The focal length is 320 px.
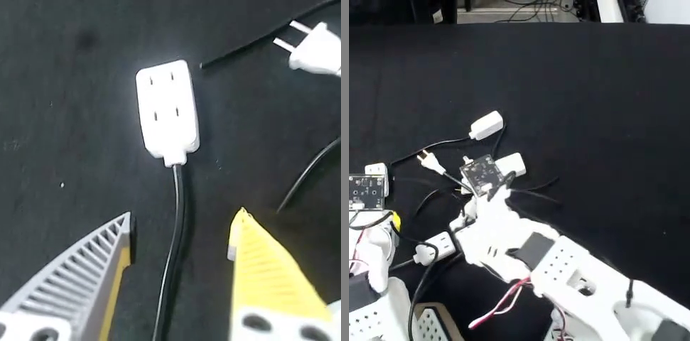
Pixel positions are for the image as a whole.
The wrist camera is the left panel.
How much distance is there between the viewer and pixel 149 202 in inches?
7.13

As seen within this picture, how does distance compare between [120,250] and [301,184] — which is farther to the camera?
[301,184]

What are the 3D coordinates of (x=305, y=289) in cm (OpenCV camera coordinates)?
(3.5, 3.0, 8.6)

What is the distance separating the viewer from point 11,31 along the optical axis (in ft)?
0.77

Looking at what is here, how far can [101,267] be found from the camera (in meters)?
0.10

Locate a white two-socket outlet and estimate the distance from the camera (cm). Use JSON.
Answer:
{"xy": [167, 106], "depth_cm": 17.3}

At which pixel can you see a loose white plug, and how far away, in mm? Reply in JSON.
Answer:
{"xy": [324, 51], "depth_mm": 172}

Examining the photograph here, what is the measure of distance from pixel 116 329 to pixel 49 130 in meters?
0.13

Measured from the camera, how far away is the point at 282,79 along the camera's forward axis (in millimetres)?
184

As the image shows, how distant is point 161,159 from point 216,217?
0.149ft

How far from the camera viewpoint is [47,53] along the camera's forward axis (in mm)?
223

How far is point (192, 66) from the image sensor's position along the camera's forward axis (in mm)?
197

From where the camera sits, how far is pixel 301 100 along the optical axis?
0.587 ft

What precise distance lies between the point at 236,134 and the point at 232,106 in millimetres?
17

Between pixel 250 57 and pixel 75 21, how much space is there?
0.412ft

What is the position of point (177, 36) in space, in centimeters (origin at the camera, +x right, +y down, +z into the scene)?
(0.4, -8.5, 20.5)

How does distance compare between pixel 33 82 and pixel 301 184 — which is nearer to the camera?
pixel 301 184

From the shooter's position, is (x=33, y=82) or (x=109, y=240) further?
(x=33, y=82)

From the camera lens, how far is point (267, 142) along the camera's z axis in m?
0.18
